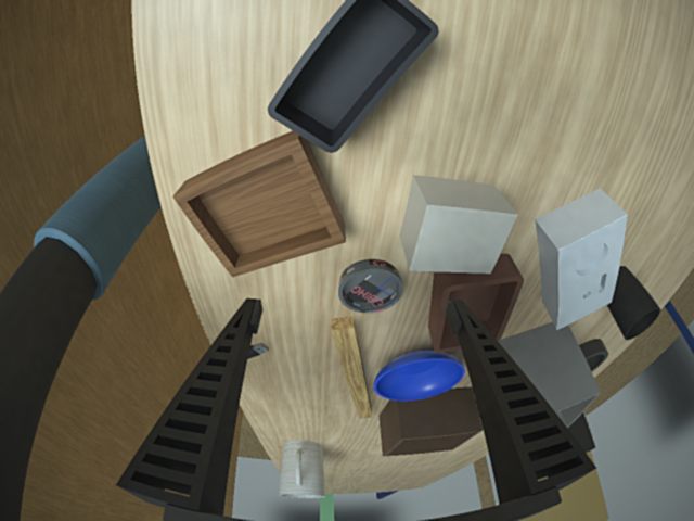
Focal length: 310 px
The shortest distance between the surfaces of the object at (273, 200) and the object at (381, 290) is 35 mm.
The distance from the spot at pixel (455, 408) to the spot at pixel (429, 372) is 87 mm.
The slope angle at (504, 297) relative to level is 90°.
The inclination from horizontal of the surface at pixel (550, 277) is 90°.
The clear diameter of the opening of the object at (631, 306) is 49 mm.
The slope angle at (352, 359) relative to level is 1°.
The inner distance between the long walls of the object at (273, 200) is 59 mm.
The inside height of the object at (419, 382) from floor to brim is 24 mm.
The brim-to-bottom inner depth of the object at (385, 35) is 28 mm.
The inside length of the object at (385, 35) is 74 mm.
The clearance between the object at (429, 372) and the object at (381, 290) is 71 mm.
